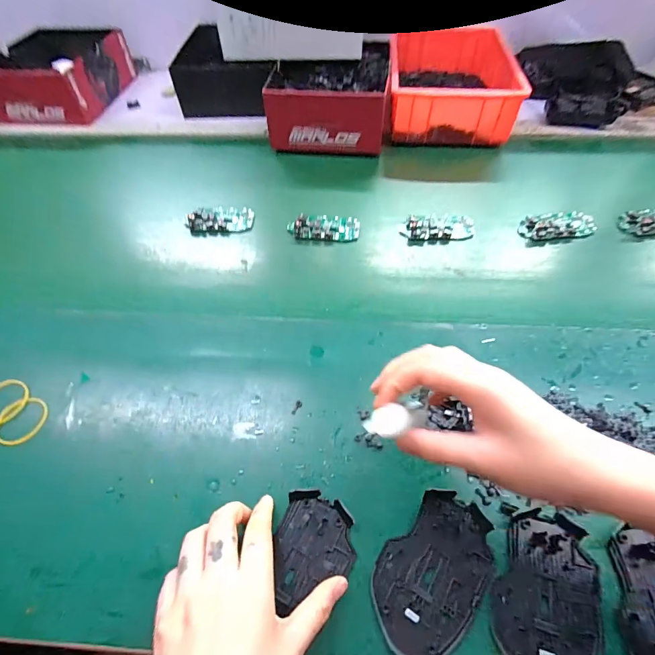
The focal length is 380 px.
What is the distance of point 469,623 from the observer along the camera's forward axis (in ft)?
0.908

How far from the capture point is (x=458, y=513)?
312 millimetres

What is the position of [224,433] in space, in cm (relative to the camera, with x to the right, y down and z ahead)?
(-9.9, 10.1, 36.2)

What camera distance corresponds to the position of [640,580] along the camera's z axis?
0.946ft

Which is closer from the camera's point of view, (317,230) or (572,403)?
(572,403)

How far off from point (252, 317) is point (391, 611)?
30.5cm

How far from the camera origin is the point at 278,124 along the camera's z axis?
23.54 inches

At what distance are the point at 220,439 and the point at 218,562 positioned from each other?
0.402 ft

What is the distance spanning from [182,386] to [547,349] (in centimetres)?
38.4

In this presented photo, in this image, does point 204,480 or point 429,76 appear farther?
point 429,76

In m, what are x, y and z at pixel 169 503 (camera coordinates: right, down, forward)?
(-0.138, 0.154, 0.330)

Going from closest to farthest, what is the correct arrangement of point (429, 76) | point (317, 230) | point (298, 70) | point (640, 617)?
point (640, 617)
point (317, 230)
point (298, 70)
point (429, 76)

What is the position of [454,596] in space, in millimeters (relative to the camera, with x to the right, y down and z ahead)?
(96, 204, 285)

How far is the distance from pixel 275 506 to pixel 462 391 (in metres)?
0.195

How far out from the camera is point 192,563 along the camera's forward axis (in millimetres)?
254

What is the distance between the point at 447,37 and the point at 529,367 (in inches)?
27.55

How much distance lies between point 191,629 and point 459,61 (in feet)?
3.118

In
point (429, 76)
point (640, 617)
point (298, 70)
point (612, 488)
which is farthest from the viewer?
point (429, 76)

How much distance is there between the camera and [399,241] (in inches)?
20.56

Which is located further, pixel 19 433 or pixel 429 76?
pixel 429 76

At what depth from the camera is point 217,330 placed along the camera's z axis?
1.407 ft

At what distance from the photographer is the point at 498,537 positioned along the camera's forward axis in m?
0.303

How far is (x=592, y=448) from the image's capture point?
216mm
